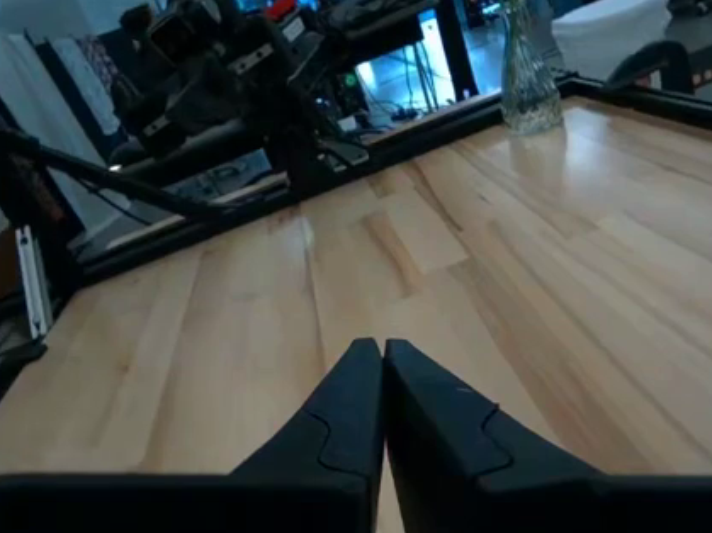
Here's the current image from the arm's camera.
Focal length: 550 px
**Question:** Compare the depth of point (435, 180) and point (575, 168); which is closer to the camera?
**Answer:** point (575, 168)

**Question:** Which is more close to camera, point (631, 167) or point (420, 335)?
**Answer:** point (420, 335)

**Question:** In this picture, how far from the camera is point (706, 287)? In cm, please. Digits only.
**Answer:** 33.8

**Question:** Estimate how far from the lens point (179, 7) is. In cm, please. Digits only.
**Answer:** 51.2

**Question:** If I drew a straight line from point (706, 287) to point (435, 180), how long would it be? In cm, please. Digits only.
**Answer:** 34.9

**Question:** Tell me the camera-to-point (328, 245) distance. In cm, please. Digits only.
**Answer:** 58.8

